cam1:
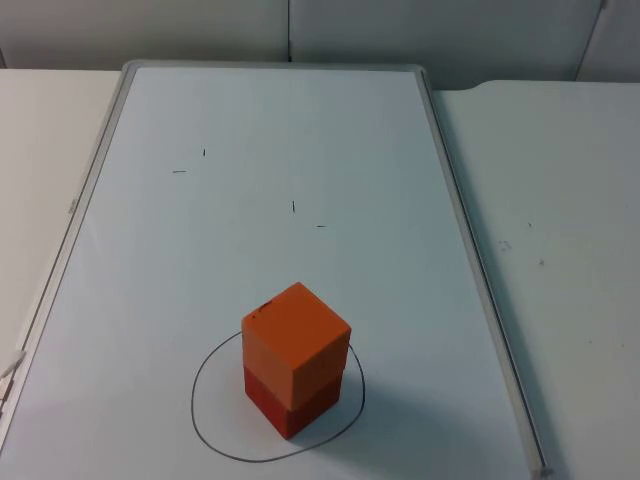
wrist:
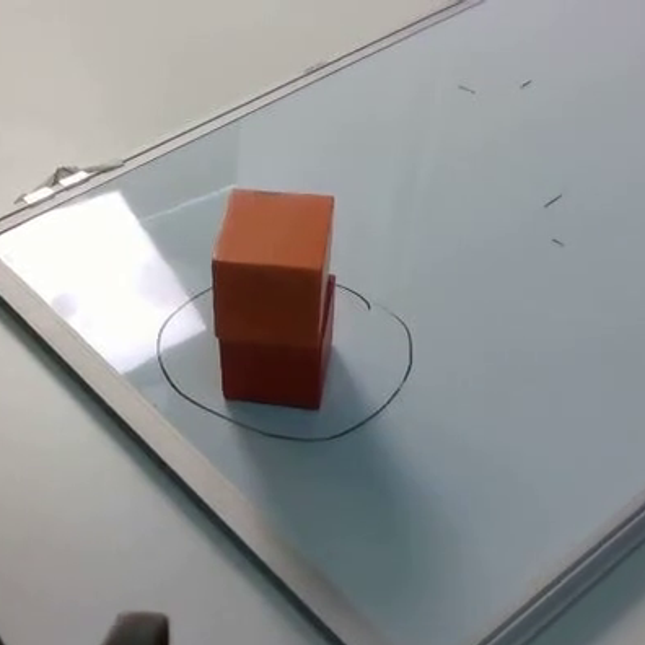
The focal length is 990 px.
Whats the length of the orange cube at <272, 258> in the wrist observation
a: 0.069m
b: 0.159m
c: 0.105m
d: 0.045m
a
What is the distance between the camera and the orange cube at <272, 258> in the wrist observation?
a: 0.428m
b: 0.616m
a
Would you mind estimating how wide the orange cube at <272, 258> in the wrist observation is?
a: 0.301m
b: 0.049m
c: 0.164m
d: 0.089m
b
